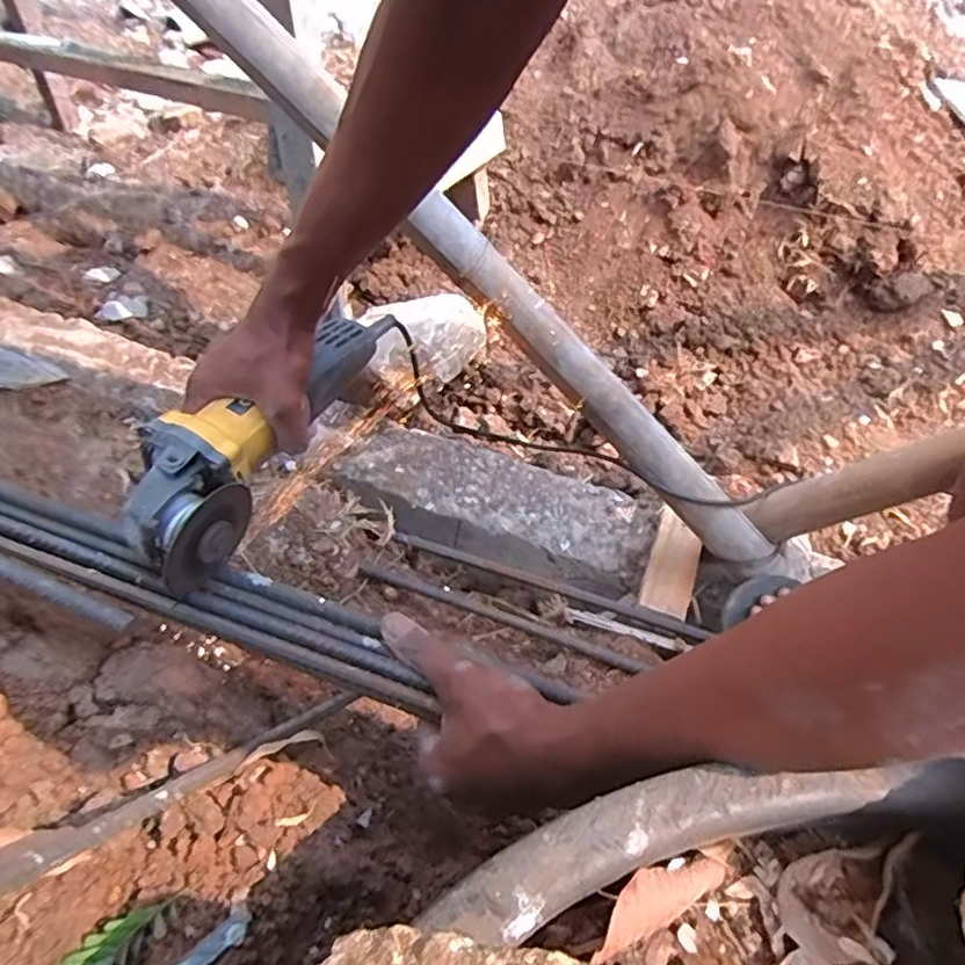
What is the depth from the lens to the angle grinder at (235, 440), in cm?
53.1
